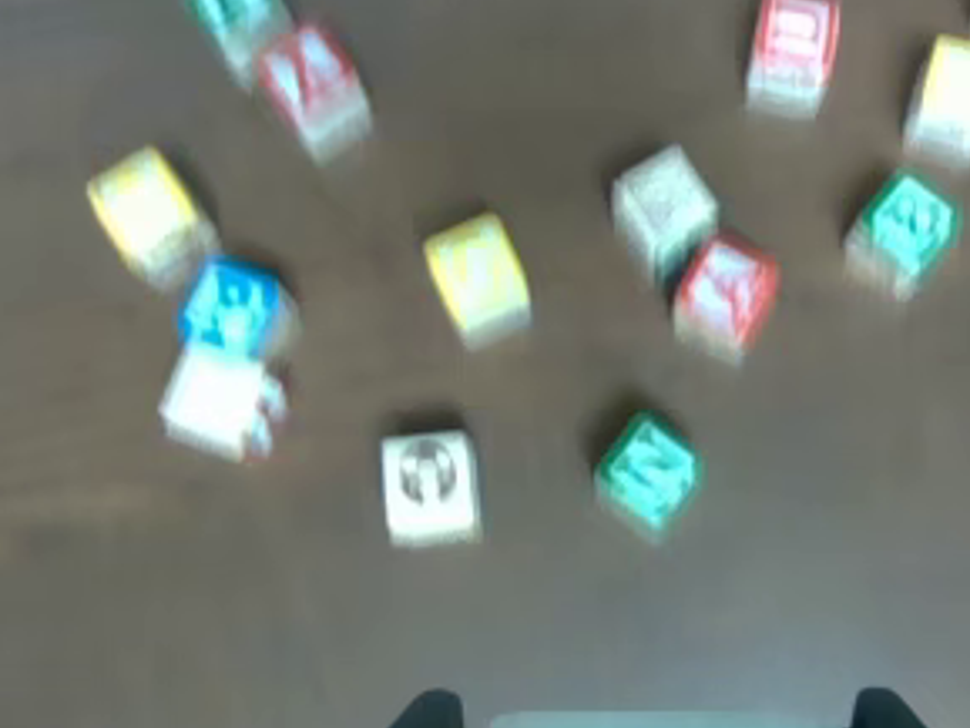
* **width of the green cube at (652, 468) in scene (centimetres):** 3.3
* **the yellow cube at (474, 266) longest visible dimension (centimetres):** 4.5
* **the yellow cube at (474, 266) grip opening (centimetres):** 3.1
